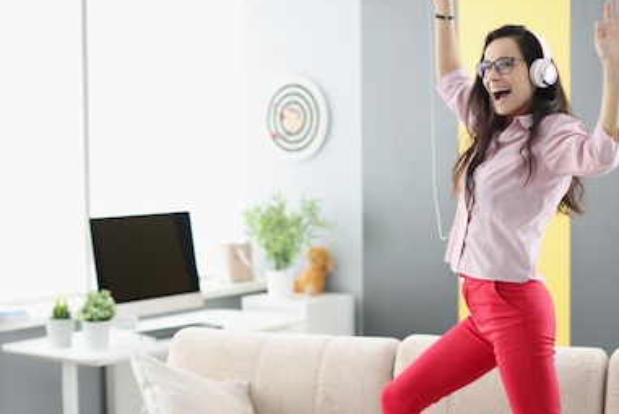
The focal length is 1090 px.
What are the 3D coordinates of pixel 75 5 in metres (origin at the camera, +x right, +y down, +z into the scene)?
(-1.03, -0.88, 4.87)

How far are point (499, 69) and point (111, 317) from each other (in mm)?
1966

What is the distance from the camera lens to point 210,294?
5245 mm

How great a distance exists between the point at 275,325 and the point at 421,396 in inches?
78.8

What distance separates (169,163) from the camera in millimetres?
5439

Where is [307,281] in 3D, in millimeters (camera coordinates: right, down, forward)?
(-8, 378, 5509)

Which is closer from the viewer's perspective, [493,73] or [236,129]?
[493,73]

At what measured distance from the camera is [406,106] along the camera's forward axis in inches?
205

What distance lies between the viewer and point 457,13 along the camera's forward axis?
5043mm

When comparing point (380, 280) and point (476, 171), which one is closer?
point (476, 171)

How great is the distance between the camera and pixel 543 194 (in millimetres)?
2590

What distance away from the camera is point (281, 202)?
5.53 metres

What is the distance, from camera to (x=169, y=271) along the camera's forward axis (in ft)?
14.6

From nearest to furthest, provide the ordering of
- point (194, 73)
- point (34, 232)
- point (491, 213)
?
point (491, 213), point (34, 232), point (194, 73)

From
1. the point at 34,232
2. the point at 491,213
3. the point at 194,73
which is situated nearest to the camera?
the point at 491,213

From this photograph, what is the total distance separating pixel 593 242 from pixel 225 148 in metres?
2.07

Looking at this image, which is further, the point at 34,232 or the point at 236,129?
the point at 236,129

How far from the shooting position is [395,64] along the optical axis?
17.2 ft

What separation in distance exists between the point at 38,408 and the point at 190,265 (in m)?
0.83

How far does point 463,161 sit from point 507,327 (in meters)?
0.46

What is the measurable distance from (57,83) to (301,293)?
1612 mm

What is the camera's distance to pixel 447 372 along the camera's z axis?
2633 mm

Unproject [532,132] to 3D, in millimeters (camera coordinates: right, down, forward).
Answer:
(529, -178, 2563)
